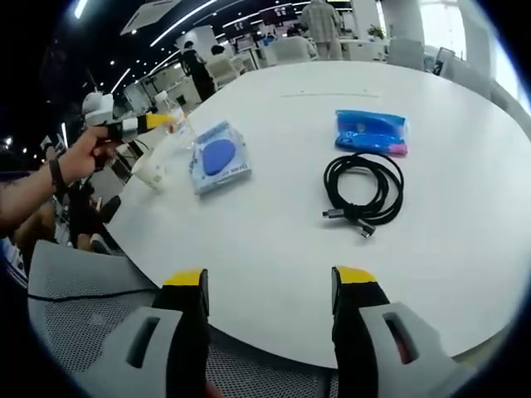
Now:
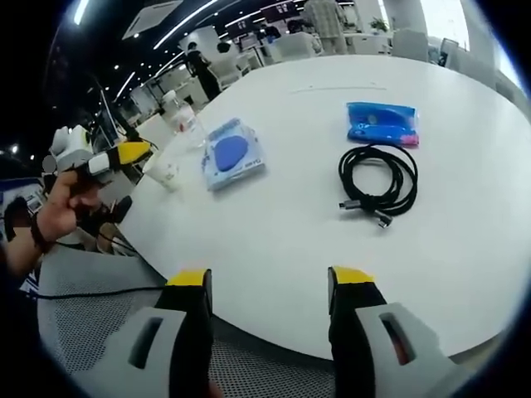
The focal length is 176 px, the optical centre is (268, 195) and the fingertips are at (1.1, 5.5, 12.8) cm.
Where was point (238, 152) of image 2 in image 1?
[225, 157]
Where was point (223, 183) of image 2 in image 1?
[209, 187]
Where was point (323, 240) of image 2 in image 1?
[306, 247]
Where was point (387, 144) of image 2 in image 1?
[375, 153]
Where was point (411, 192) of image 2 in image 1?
[397, 202]
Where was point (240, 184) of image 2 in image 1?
[226, 189]
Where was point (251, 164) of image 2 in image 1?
[238, 169]
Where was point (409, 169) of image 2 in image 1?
[395, 179]
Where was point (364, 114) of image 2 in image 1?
[353, 122]
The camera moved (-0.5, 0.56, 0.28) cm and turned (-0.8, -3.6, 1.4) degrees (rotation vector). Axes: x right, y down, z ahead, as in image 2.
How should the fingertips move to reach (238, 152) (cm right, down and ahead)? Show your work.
In image 1: (225, 157)
Lens distortion: small
Corrected for the turn = (225, 157) rotated by (0.8, 3.6, -1.4) degrees = (236, 156)
Disparity in y = 156 - 152 = 4 px, too small to triangulate
Estimated depth ≈ 33.0 cm
Right of the camera ≈ -5.9 cm
Down from the camera ≈ -8.3 cm
From the fingertips = (right, down, depth) - fingertips = (-5.9, -8.3, 33.0) - (1.1, 5.5, 12.8) = (-7.0, -13.8, 20.2) cm
Would the fingertips close on that exact spot? no
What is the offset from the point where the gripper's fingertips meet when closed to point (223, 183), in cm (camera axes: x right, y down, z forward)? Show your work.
In image 1: (209, 187)
Lens distortion: small
Corrected for the turn = (209, 187) rotated by (0.8, 3.6, -1.4) degrees = (221, 186)
Disparity in y = 186 - 183 = 3 px, too small to triangulate
Estimated depth ≈ 28.4 cm
Right of the camera ≈ -7.5 cm
Down from the camera ≈ -2.0 cm
From the fingertips = (right, down, depth) - fingertips = (-7.5, -2.0, 28.4) - (1.1, 5.5, 12.8) = (-8.6, -7.5, 15.6) cm
Would the fingertips close on that exact spot? no
